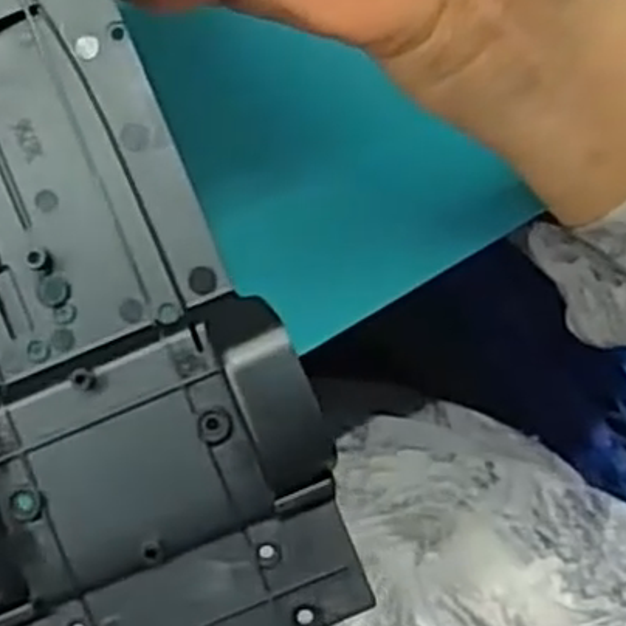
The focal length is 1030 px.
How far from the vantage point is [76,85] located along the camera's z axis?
20.8 centimetres

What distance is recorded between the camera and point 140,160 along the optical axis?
209mm

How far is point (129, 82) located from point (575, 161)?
120 millimetres

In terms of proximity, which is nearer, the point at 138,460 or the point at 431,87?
the point at 138,460

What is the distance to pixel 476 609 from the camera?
27.2 centimetres

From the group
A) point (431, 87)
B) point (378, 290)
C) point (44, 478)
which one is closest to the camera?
point (44, 478)

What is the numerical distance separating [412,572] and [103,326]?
0.397ft

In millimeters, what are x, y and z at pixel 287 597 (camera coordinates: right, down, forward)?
(-5, 55, 203)

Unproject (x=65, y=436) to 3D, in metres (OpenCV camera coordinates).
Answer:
(-0.049, 0.025, 0.203)

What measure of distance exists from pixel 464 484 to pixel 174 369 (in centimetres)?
15.3

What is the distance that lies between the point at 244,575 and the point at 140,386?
0.042 m

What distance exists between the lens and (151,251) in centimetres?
20.9

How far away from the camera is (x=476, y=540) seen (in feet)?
0.970

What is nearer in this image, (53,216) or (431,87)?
(53,216)

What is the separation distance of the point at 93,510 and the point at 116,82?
8.7cm

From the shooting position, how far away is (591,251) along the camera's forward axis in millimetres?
309

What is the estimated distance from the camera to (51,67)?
20.8 centimetres

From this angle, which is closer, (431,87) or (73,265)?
(73,265)

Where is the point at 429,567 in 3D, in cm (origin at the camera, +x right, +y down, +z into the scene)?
(3.1, 6.8, 28.4)

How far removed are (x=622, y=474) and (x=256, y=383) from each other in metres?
0.753

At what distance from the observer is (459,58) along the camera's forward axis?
239 mm

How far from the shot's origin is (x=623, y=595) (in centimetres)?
27.4

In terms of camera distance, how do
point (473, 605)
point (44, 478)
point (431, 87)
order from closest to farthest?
1. point (44, 478)
2. point (431, 87)
3. point (473, 605)
